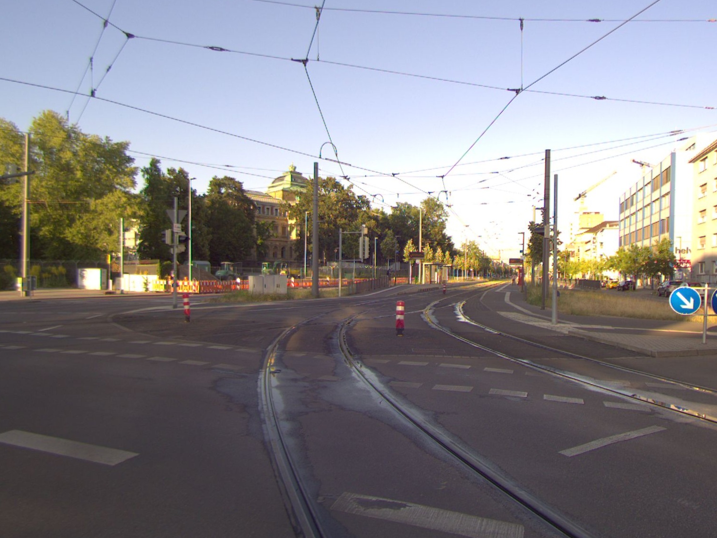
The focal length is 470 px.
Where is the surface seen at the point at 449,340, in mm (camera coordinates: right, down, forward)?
(1972, 1481, 9830)

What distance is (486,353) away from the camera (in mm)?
8407

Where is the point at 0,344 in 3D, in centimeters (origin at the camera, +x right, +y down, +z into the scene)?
(-679, 139, 942)

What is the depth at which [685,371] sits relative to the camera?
6.77m

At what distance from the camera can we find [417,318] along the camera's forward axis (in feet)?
47.3

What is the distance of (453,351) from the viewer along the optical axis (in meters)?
8.51

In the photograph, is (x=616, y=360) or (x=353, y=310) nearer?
(x=616, y=360)

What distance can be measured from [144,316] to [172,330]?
3.72 m

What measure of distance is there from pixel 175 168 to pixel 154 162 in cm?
628

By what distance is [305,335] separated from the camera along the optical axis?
10.8 metres

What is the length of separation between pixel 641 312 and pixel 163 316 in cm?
1790

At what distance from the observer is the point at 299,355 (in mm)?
8368

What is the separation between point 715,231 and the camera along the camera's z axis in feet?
148

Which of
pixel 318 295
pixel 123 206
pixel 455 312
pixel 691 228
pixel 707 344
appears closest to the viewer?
pixel 707 344

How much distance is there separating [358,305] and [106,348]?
12.0m

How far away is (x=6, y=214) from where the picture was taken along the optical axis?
6426 centimetres

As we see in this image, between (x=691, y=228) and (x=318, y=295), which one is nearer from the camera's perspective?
(x=318, y=295)

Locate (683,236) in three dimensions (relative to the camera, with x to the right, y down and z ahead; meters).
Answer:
(42.98, -4.20, 58.61)

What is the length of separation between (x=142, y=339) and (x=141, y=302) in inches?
492

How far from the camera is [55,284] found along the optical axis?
41.5 m

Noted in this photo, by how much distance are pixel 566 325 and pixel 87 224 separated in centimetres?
6684

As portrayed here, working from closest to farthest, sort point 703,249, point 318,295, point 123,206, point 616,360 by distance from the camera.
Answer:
point 616,360, point 318,295, point 703,249, point 123,206

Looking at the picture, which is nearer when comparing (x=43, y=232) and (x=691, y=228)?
(x=691, y=228)
